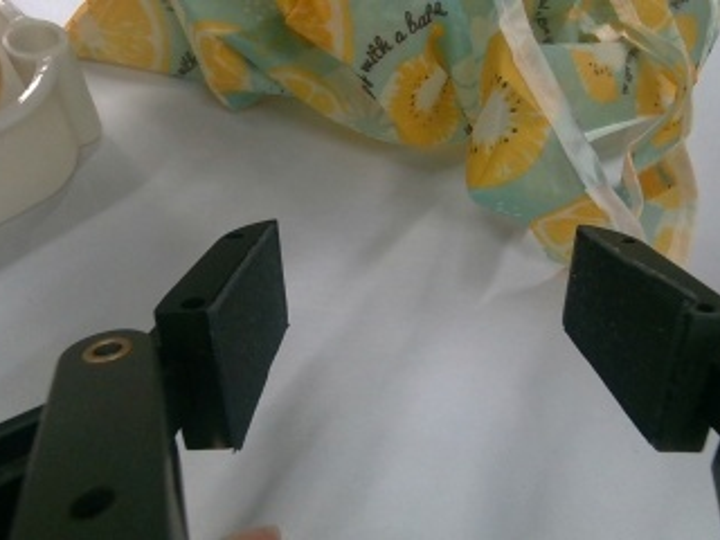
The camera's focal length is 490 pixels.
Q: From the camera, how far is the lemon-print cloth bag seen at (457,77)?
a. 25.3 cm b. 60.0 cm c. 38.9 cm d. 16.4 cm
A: d
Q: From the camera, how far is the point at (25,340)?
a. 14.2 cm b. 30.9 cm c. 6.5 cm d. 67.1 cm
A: a
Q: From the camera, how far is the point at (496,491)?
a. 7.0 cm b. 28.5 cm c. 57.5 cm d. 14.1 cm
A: d
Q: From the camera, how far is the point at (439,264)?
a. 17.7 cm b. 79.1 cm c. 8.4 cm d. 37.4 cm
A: a
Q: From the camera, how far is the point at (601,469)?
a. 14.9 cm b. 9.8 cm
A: a
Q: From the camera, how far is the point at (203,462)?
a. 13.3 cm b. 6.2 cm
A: a
